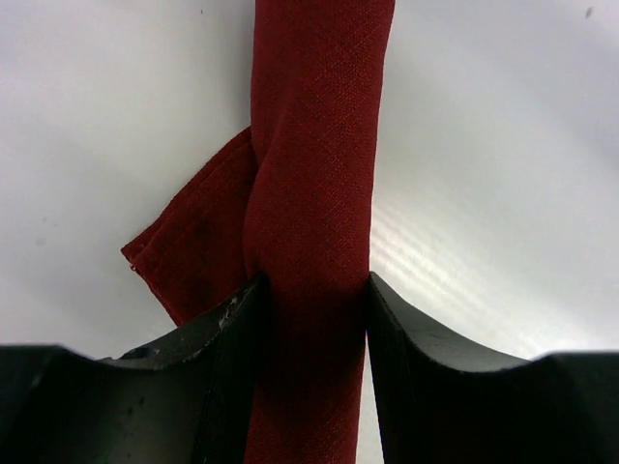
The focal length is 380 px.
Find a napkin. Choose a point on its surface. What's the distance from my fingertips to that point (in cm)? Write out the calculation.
Where the fingertips would meet: at (310, 281), depth: about 14.9 cm
Napkin: at (314, 145), depth: about 12.5 cm
Forward = object depth - fingertip depth = 12.5 - 14.9 = -2.4 cm
Right of the fingertips: about 0.2 cm
Down from the fingertips: about -4.8 cm
Straight-line distance = sqrt(forward^2 + right^2 + down^2) = sqrt((-2.4)^2 + 0.2^2 + (-4.8)^2) = 5.4 cm
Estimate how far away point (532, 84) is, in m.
0.18
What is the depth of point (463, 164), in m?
0.17
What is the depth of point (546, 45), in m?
0.18
